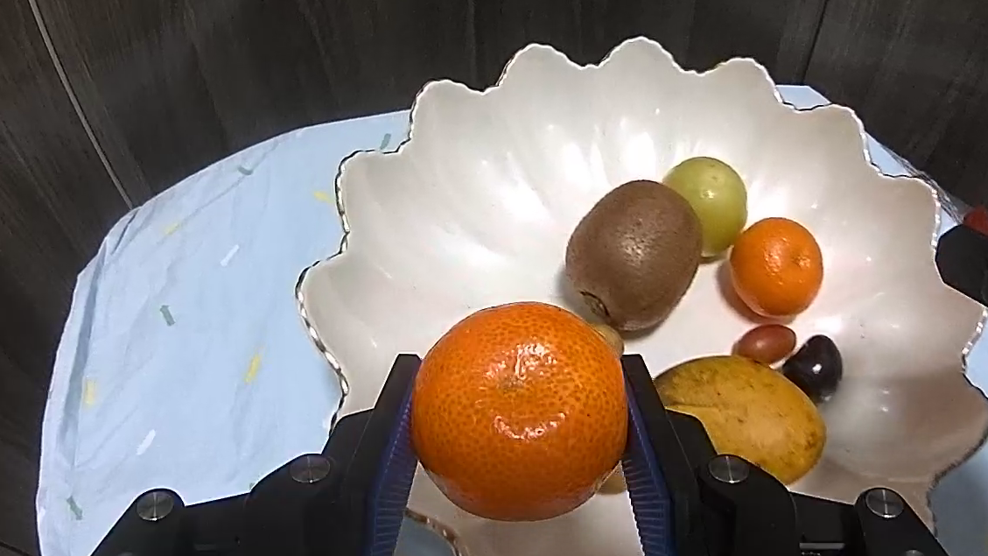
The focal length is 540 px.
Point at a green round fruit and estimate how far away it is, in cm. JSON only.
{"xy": [709, 201], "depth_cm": 24.0}
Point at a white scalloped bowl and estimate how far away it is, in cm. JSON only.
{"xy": [488, 178], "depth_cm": 27.1}
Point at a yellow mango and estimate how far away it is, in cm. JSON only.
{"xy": [751, 415], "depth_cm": 17.4}
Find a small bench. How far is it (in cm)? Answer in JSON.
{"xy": [191, 337], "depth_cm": 23.1}
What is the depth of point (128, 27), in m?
0.297
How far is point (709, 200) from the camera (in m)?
0.240
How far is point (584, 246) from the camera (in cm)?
21.4
